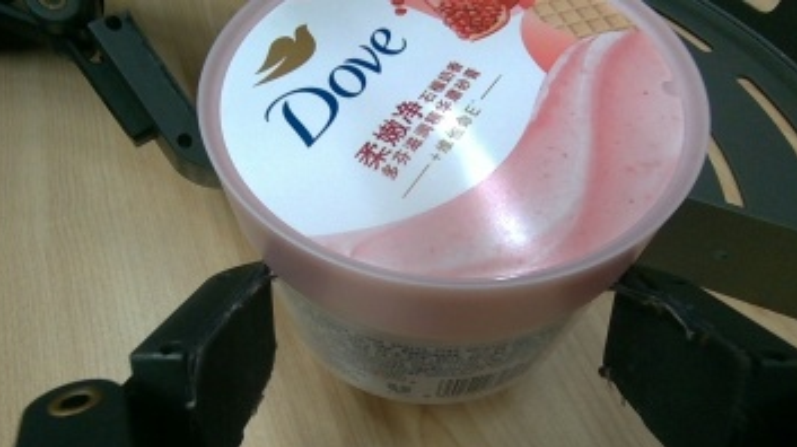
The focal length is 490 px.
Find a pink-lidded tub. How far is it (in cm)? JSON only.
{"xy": [457, 141], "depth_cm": 7.5}
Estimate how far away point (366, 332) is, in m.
0.080
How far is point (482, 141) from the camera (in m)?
0.075
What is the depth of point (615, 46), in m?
0.084
